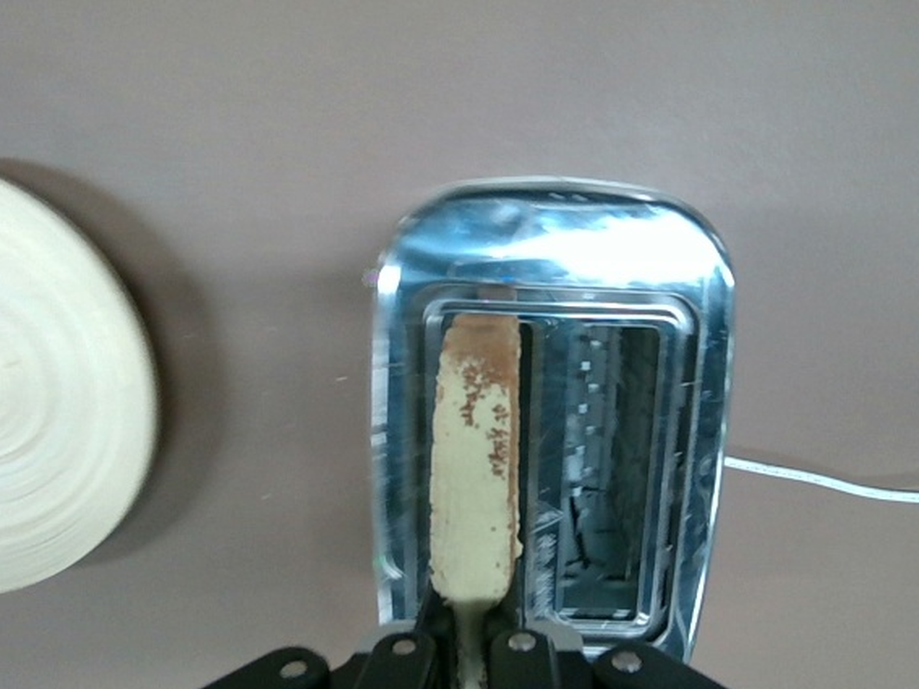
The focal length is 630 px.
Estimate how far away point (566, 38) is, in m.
0.399
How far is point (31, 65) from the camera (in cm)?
40.3
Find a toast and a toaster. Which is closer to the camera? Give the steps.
Toast: at (478, 462), depth ≈ 12.0 cm
Toaster: at (548, 250), depth ≈ 25.2 cm
Comparison: 12.0 < 25.2
Closer to the camera: toast
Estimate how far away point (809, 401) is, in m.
0.451
